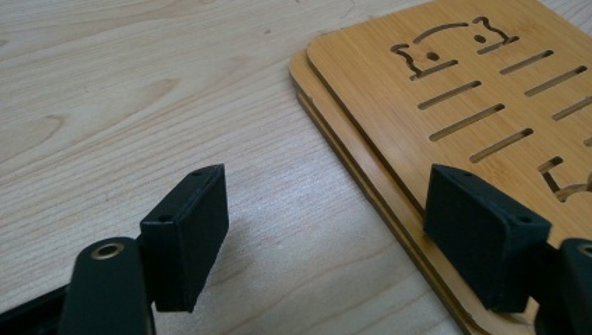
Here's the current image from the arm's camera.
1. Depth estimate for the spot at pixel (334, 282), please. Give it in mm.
approximately 104 millimeters
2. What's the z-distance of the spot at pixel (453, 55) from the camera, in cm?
approximately 15.1 centimeters
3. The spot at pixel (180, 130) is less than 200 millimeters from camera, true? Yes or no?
yes
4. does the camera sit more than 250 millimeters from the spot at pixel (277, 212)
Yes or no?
no
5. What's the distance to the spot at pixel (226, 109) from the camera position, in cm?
approximately 13.8 centimeters
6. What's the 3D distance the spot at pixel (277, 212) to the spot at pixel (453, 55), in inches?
approximately 4.7 inches
